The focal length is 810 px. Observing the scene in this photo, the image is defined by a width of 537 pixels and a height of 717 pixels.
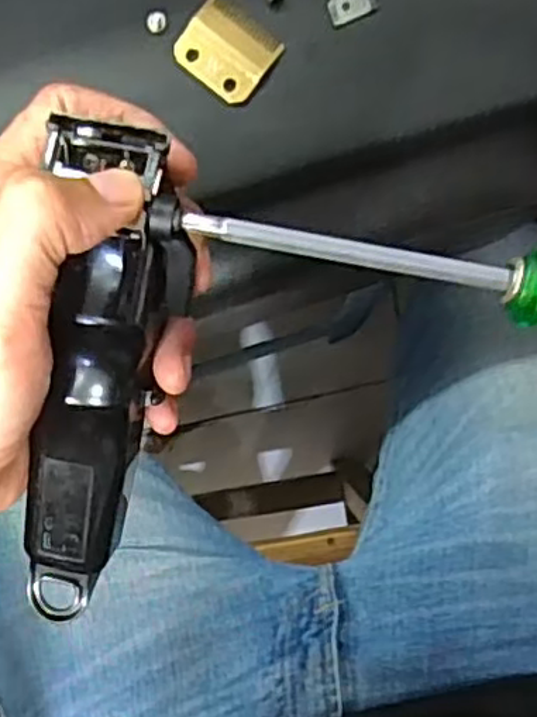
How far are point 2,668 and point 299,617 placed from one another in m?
0.20

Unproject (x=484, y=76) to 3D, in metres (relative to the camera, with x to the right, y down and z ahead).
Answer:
(0.103, -0.134, 0.450)

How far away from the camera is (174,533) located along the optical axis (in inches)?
20.36

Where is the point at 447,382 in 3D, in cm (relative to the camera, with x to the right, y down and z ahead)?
(12.7, 2.2, 61.5)

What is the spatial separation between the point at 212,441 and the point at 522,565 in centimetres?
65.6

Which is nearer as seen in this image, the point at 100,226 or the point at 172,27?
the point at 100,226

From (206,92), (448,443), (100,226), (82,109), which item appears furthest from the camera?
(448,443)

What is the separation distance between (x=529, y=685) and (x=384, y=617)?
93 mm

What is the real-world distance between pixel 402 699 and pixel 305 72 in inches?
13.45

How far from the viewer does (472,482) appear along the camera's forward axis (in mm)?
538

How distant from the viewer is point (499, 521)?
51.9 cm

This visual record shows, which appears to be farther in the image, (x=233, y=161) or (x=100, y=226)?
(x=233, y=161)

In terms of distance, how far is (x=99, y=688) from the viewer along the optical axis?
465 millimetres

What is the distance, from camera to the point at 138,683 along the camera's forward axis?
0.47 m

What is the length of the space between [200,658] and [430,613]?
5.59 inches

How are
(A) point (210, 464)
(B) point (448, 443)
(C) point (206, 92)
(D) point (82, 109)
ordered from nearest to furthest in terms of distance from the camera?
1. (D) point (82, 109)
2. (C) point (206, 92)
3. (B) point (448, 443)
4. (A) point (210, 464)

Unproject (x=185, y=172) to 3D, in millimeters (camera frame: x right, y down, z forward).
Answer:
(-27, -56, 264)

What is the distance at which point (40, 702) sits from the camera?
47.1cm

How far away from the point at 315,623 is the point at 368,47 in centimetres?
31.5

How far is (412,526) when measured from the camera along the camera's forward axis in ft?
1.76

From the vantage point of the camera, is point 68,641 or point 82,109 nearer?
point 82,109

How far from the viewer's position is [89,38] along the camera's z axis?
1.487ft

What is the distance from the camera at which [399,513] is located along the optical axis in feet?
1.83
